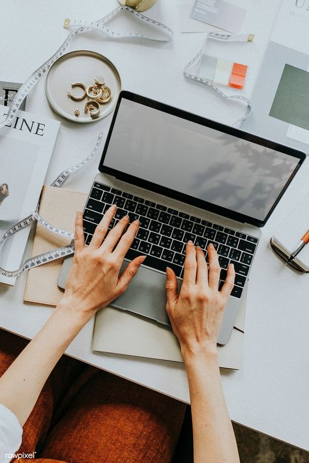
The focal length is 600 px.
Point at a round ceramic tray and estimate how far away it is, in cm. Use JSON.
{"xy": [83, 75], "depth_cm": 86.7}
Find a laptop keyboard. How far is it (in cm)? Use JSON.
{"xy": [169, 234], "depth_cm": 84.4}
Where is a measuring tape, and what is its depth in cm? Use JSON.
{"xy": [209, 82], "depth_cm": 88.8}
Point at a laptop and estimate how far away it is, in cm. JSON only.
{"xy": [185, 196], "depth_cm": 84.2}
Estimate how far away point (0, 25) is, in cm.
86.7
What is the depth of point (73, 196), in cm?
85.0
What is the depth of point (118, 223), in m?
0.830
